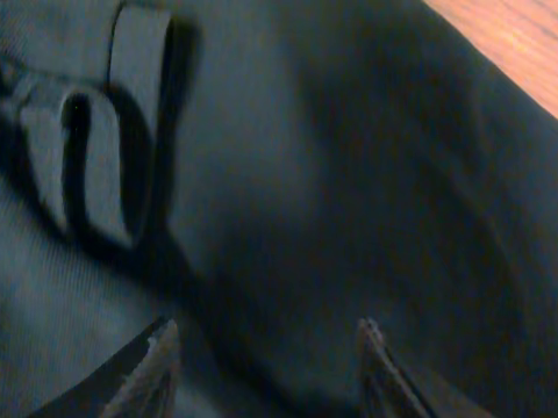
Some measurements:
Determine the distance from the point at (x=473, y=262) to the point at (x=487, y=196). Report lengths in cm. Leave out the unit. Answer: 3.1
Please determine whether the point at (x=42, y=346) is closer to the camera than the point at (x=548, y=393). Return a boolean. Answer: True
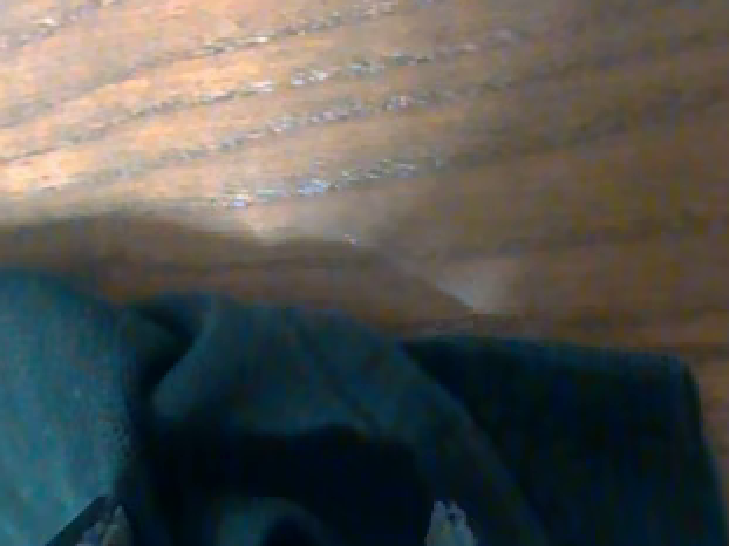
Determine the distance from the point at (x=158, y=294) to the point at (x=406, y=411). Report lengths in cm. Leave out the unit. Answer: 4.6
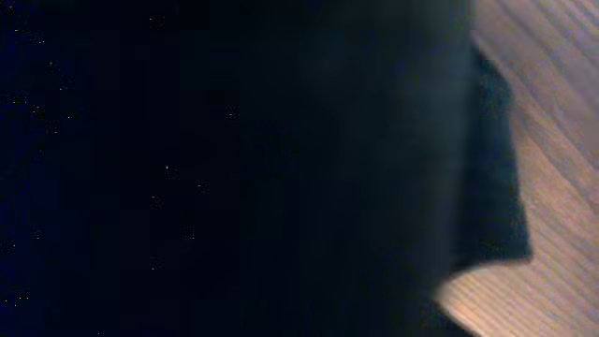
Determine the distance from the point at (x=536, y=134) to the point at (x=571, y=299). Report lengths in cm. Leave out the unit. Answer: 9.0
